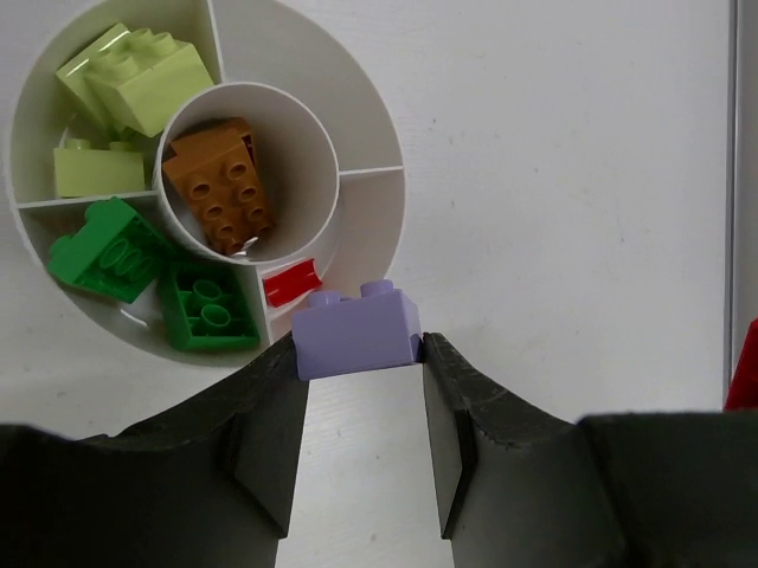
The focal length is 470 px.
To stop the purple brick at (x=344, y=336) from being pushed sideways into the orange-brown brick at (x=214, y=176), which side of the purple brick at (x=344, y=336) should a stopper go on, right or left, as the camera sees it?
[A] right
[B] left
[B]
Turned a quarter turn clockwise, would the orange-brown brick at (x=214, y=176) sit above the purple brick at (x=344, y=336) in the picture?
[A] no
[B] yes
[B]
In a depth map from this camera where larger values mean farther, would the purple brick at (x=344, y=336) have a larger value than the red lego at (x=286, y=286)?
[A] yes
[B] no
[B]
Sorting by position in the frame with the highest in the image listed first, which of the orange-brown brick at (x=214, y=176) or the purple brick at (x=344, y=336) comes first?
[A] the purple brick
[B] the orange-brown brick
[B]
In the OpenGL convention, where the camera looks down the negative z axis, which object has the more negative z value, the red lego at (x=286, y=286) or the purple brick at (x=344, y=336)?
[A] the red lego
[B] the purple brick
[A]
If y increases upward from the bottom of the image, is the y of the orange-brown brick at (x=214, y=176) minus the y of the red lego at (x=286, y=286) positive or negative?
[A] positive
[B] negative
[A]
